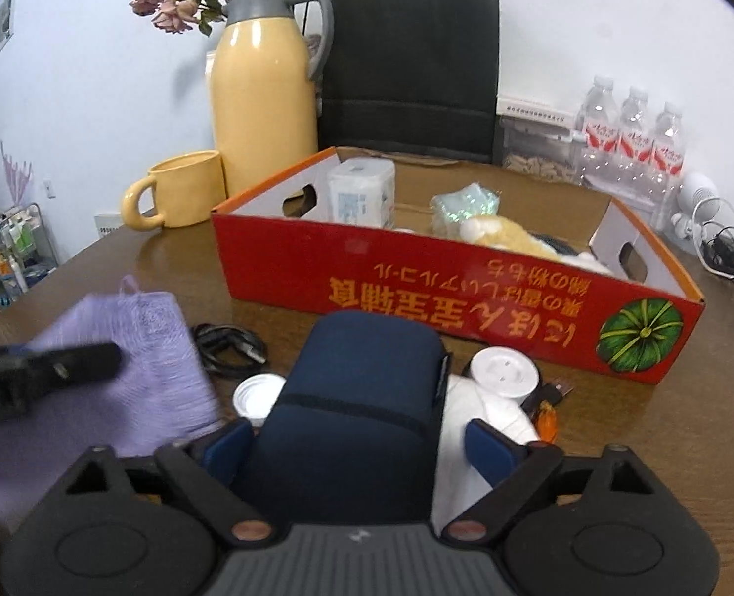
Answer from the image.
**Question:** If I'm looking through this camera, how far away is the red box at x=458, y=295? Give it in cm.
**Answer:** 20.8 centimeters

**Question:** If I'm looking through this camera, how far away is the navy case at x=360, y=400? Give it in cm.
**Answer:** 13.0 centimeters

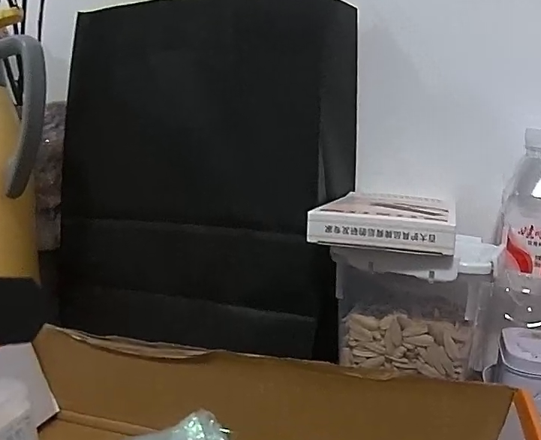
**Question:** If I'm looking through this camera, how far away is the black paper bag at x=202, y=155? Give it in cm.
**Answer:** 45.1 centimeters

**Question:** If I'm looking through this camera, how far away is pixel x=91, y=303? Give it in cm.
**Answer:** 50.2 centimeters

